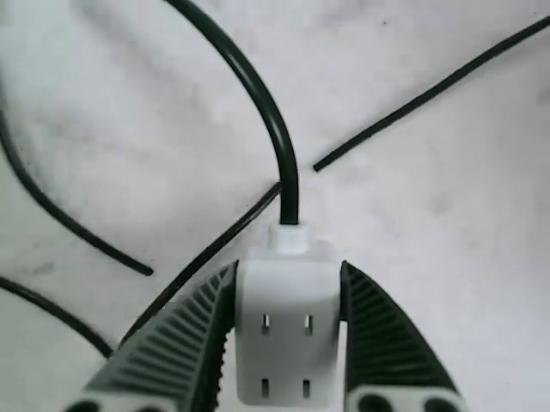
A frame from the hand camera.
Seen from the camera, point (411, 134) lies at a depth of 14.7 centimetres.
From the viewpoint of this photo, point (136, 229) is 17.4 centimetres away.
The distance from the camera to point (281, 299) is 10.9 centimetres.
Measured from the camera, point (404, 213) is 16.5 centimetres away.
Between point (513, 52) and point (466, 213), the more distant from the lens is point (466, 213).
The range from the camera to point (261, 135) is 15.9 centimetres.
